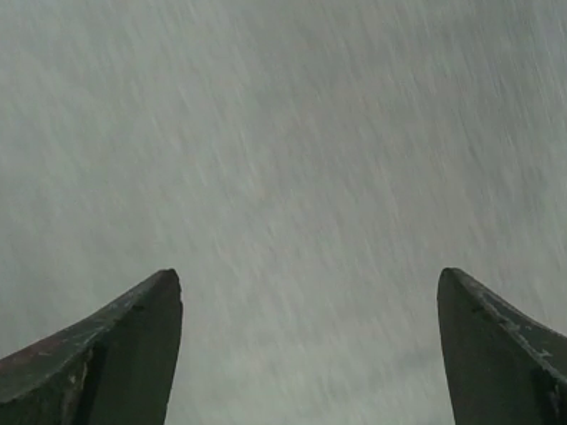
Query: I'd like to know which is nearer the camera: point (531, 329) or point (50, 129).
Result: Point (531, 329) is the nearer one.
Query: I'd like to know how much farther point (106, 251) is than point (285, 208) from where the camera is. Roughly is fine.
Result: 82 millimetres more distance.
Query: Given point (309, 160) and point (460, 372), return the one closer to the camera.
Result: Pretty sure it's point (460, 372).
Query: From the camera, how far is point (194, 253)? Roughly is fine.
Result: Approximately 367 millimetres.
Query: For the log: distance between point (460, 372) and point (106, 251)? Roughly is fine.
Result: About 320 millimetres, straight-line.
